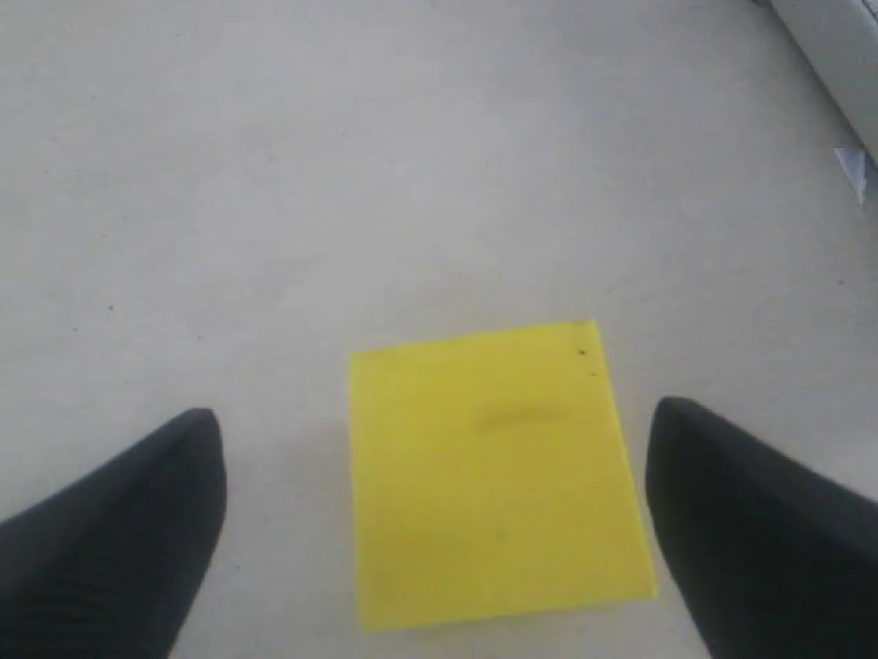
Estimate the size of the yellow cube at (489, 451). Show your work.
Physical span ~ 6.1 cm
Edges: (475, 335), (509, 613)
Span in the image = sqrt((509 - 475)**2 + (613 - 335)**2) = 280 px
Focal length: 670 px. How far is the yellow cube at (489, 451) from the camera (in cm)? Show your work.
Distance from the camera = focal length * physical span / span in the image = 670 * 6.1 / 280 = 14.6 cm
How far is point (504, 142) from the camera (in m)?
0.265
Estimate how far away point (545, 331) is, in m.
0.163
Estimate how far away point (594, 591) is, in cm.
13.7
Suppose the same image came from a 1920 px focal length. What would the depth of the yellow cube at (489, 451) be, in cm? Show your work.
Distance from the camera = focal length * physical span / span in the image = 1920 * 6.1 / 280 = 41.8 cm
